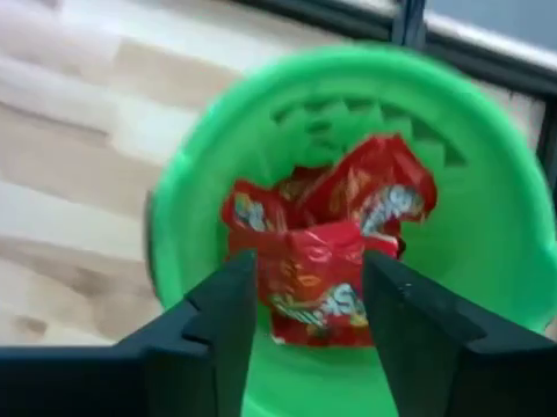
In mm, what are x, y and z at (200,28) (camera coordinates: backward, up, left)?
(-292, 140, 61)

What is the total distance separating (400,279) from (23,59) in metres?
0.324

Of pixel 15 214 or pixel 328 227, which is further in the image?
pixel 15 214

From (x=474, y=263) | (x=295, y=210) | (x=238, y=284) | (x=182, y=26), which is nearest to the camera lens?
(x=238, y=284)

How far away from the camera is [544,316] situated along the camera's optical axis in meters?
0.150

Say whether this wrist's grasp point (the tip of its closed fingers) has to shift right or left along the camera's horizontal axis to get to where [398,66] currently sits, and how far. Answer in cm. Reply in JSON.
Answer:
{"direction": "right", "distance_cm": 4.0}

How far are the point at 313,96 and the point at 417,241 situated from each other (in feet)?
0.384

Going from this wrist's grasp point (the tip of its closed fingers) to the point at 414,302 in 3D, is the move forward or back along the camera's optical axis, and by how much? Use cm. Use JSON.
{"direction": "back", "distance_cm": 3.5}

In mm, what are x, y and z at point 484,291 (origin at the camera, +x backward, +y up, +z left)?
(-180, -40, -100)

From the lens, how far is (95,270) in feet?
0.902

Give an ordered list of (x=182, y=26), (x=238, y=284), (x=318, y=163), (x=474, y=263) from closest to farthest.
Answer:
(x=238, y=284) < (x=474, y=263) < (x=318, y=163) < (x=182, y=26)

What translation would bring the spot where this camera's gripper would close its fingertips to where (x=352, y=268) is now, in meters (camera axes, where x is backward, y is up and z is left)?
(-0.062, -0.009, -0.022)

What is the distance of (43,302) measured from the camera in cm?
27.1

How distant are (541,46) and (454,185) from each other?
204mm

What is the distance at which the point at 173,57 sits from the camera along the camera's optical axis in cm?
28.9

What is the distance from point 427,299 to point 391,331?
0.017m

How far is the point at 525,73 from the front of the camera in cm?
28.6

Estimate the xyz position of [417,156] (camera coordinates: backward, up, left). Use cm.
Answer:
(-20.7, 2.9, -7.7)

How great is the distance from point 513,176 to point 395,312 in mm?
118

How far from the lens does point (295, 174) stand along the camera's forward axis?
266 mm

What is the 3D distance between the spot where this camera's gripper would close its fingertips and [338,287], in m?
0.069

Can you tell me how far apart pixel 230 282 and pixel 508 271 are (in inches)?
5.73

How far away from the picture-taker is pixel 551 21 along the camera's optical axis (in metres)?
0.314

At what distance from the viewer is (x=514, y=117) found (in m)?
0.297

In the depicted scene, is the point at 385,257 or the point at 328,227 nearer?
the point at 385,257

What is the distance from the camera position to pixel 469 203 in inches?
7.61

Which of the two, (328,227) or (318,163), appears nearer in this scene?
(328,227)
